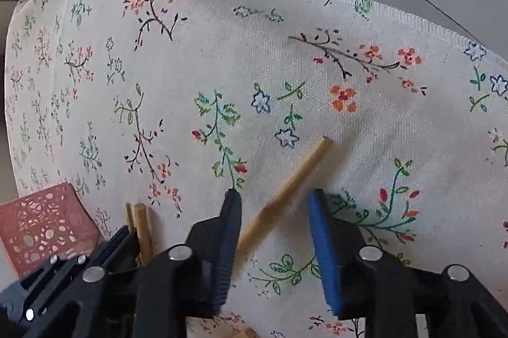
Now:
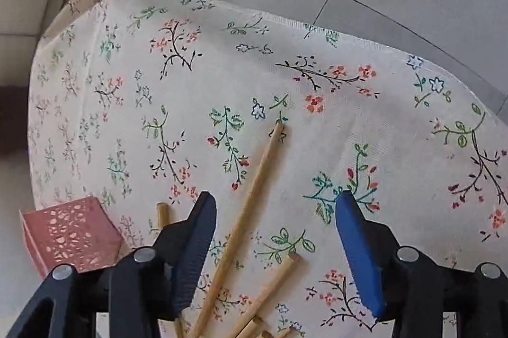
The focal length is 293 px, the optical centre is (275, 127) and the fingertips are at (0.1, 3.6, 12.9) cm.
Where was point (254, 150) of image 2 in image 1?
[254, 154]
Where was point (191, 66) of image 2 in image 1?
[171, 34]
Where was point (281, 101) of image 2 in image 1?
[295, 90]
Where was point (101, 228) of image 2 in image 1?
[77, 220]
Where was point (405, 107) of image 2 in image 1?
[458, 110]
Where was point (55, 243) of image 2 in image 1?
[25, 240]
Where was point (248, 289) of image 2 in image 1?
[241, 310]
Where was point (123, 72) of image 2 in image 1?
[94, 40]
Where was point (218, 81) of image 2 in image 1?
[207, 56]
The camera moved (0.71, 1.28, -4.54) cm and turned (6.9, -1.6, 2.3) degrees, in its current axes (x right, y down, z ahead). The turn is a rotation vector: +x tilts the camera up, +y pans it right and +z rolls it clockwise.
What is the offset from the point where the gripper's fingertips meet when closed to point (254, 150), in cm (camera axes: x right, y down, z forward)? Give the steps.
Match in image 1: (254, 154)
Lens distortion: small
Corrected for the turn = (254, 154) rotated by (-6.9, 1.6, -2.3) degrees = (264, 191)
Disparity in y = 191 - 150 = 41 px
Pixels from centre = 191 - 127 = 64 px
Depth = (focal length * move down - pixels from centre * move ahead) / disparity = (293 * 1.28 - 64 * (-4.54)) / 41 = (375.04 - (-290.56)) / 41 = 665.6 / 41 = 16.2 cm
Right of the camera = (x - centre x) * depth / focal length = (254 - 275) * 16.2 / 293 = -1.2 cm
Down from the camera = (y - centre y) * depth / focal length = (150 - 127) * 16.2 / 293 = 1.3 cm
From the fingertips = (right, down, depth) - fingertips = (-1.2, 1.3, 16.2) - (0.1, 3.6, 12.9) = (-1.3, -2.3, 3.3) cm
Between the fingers? no
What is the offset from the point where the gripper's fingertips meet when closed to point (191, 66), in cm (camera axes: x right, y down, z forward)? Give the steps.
Match in image 1: (171, 34)
Lens distortion: too large to triangulate
Depth by eye ≈ 18.1 cm
Right of the camera ≈ -5.5 cm
Down from the camera ≈ -4.0 cm
From the fingertips = (right, down, depth) - fingertips = (-5.5, -4.0, 18.1) - (0.1, 3.6, 12.9) = (-5.6, -7.6, 5.2) cm
Between the fingers? no
